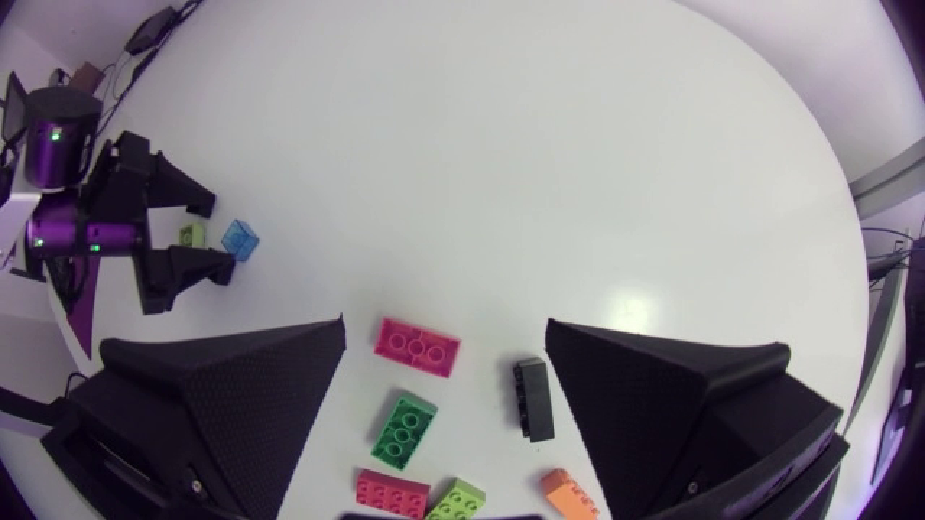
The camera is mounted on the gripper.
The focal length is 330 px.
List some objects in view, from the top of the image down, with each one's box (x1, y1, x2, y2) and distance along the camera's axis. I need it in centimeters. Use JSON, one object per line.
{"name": "blue toy brick", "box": [221, 220, 259, 261], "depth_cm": 28.8}
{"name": "green toy brick", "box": [179, 222, 205, 248], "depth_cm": 29.5}
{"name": "red toy brick", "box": [374, 318, 460, 378], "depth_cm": 24.9}
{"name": "black toy brick", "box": [513, 358, 555, 442], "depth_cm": 22.2}
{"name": "lime green toy brick", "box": [371, 393, 438, 469], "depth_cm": 23.2}
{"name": "orange toy brick", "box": [541, 468, 600, 520], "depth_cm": 19.8}
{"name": "red toy brick", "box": [356, 469, 429, 519], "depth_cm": 22.2}
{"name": "lime green toy brick", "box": [426, 478, 486, 520], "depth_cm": 21.2}

